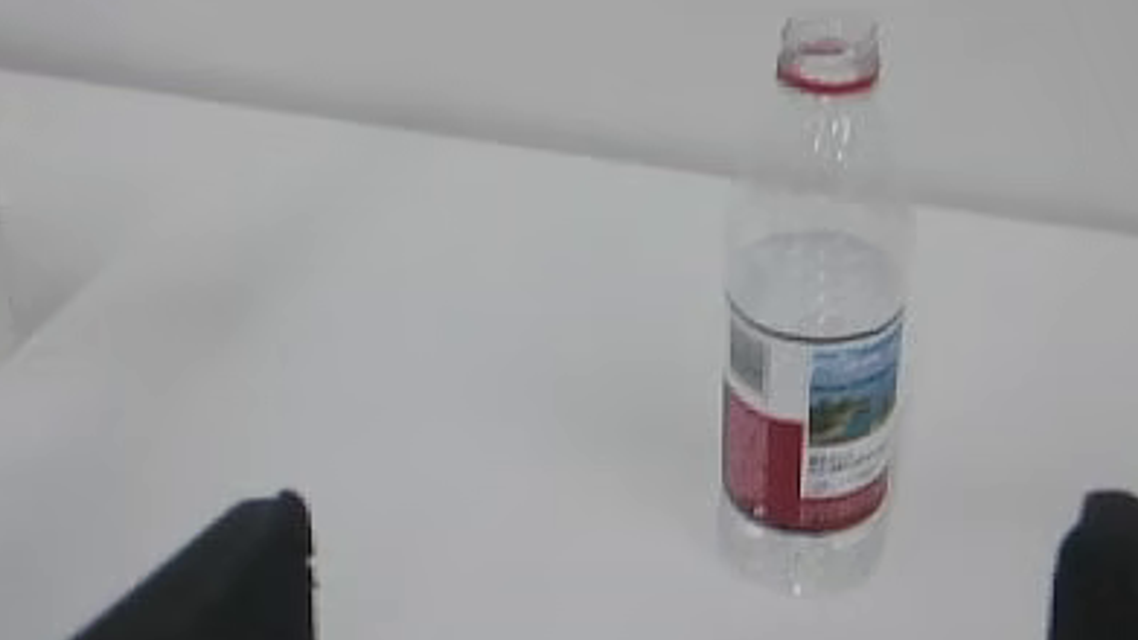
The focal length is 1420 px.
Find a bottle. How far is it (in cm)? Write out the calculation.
Location: (816, 237)
Endpoints: (730, 299), (904, 310)
Span in pixels = √((904 - 730)² + (310 - 299)²) = 174 px
True span ≈ 5.7 cm
Distance = focal length · true span / span in pixels = 1420 · 5.7 / 174 = 46.5 cm
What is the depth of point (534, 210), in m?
0.741
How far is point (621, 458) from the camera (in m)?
0.589
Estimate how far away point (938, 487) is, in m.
0.579
